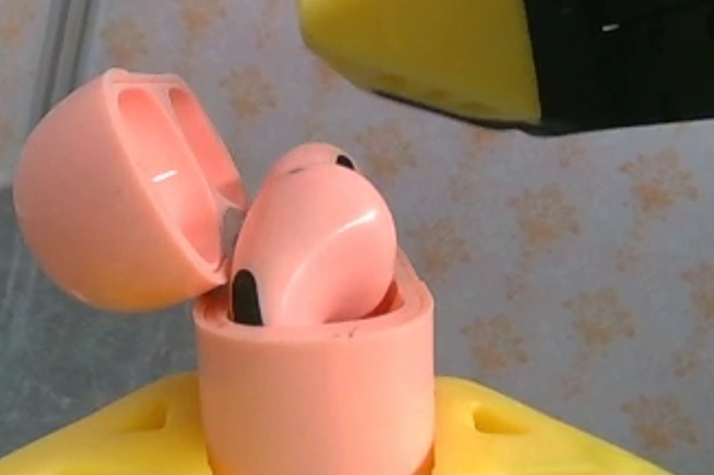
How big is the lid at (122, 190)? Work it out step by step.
Actual size ≈ 1.9 cm
Endpoints: (68, 96), (187, 301)
Size in the image = √((187 - 68)² + (301 - 96)²) = 237 px
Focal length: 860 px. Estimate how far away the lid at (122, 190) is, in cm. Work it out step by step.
Depth = focal length × actual size / size in the image = 860 × 1.9 / 237 = 6.9 cm
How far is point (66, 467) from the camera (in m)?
0.069
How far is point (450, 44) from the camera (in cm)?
18.2
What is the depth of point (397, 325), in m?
0.068
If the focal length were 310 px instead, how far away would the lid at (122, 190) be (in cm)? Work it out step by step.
Depth = focal length × actual size / size in the image = 310 × 1.9 / 237 = 2.5 cm
